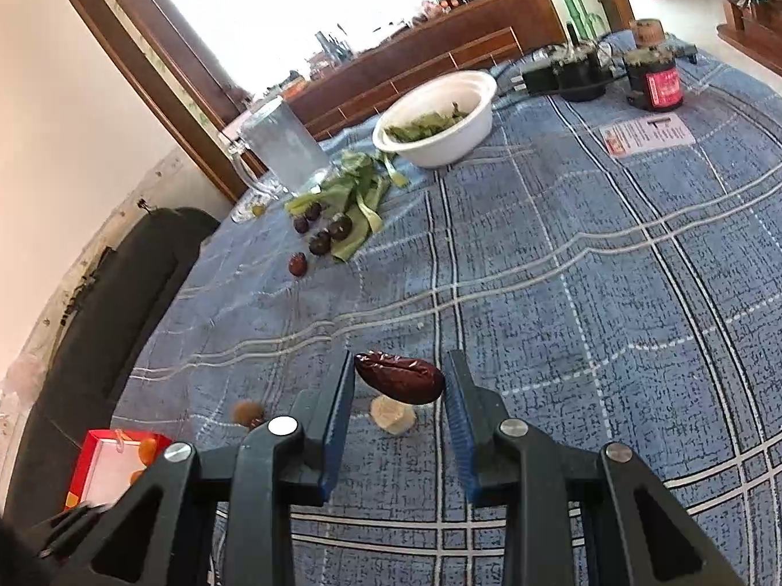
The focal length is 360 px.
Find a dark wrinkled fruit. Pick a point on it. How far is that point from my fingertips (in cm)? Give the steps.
Where the fingertips would meet: pixel (398, 370), depth ≈ 12.9 cm
Dark wrinkled fruit: pixel (404, 380), depth ≈ 11.1 cm
Forward = object depth - fingertip depth = 11.1 - 12.9 = -1.8 cm
Right of the fingertips ≈ 0.2 cm
Down from the fingertips ≈ -0.2 cm
Distance = √(forward² + right² + down²) = √((-1.8)² + 0.2² + (-0.2)²) = 1.8 cm
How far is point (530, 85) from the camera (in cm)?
37.1
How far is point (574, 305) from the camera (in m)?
0.18
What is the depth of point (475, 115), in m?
0.31
